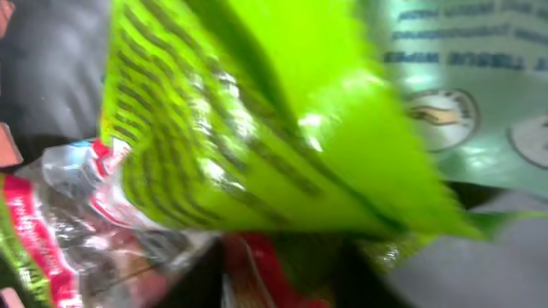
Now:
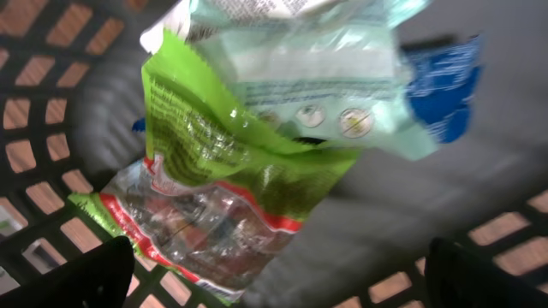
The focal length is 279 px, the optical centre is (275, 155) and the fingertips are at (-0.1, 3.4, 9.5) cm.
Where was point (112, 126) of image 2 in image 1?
[85, 72]
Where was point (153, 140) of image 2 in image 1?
[116, 109]
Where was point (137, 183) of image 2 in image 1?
[73, 181]
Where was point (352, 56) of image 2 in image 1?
out of view
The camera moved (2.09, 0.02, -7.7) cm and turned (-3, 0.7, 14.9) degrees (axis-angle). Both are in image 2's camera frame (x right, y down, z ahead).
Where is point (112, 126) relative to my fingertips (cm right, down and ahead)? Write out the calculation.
Match in image 1: (85, 72)
Lens distortion: small
Corrected for the turn = (85, 72) rotated by (3, -0.7, -14.9) degrees = (60, 109)
Parallax in x = 60 − 112 = -52 px
Pixels from centre = 60 − 275 = -215 px
Depth = (focal length × move right − pixels from centre × move ahead) / parallax = (279 × 2.09 − (-215) × (-7.7)) / (-52) = (583.11 − 1655.5) / (-52) = -1072.39 / (-52) = 20.6 cm
Right of the camera = (x − centre x) × depth / focal length = (112 − 275) × 20.6 / 279 = -12.0 cm
Down from the camera = (y − centre y) × depth / focal length = (126 − 155) × 20.6 / 279 = -2.1 cm
From the fingertips = (right, down, depth) − fingertips = (-12.0, -2.1, 20.6) − (-0.1, 3.4, 9.5) = (-11.9, -5.5, 11.1) cm
Is that point where the fingertips would close? no
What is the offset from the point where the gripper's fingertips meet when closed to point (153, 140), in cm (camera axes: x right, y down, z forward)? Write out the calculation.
Match in image 1: (116, 109)
Lens distortion: small
Corrected for the turn = (116, 109) rotated by (3, -0.7, -14.9) degrees = (102, 137)
Parallax in x = 102 − 153 = -51 px
Pixels from centre = 102 − 275 = -173 px
Depth = (focal length × move right − pixels from centre × move ahead) / parallax = (279 × 2.09 − (-173) × (-7.7)) / (-51) = (583.11 − 1332.1) / (-51) = -748.99 / (-51) = 14.7 cm
Right of the camera = (x − centre x) × depth / focal length = (153 − 275) × 14.7 / 279 = -6.4 cm
Down from the camera = (y − centre y) × depth / focal length = (140 − 155) × 14.7 / 279 = -0.8 cm
From the fingertips = (right, down, depth) − fingertips = (-6.4, -0.8, 14.7) − (-0.1, 3.4, 9.5) = (-6.3, -4.2, 5.2) cm
Is that point where the fingertips would close? no
